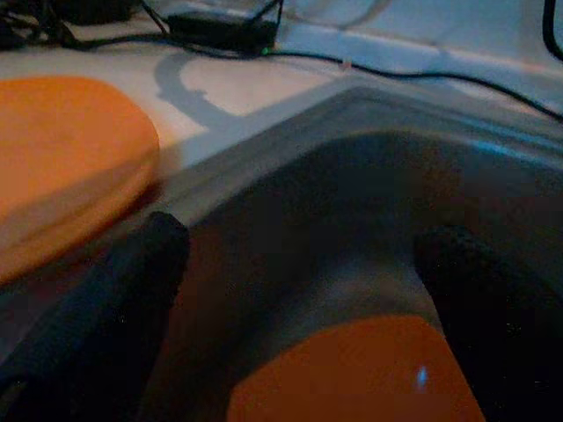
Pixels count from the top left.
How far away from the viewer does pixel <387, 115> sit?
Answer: Approximately 305 millimetres
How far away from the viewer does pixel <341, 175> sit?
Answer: Approximately 283 millimetres
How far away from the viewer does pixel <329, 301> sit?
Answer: Approximately 326 millimetres
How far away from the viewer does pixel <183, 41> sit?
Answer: Approximately 432 millimetres
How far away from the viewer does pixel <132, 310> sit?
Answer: Approximately 66 millimetres
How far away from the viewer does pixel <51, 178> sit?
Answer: Approximately 181 millimetres
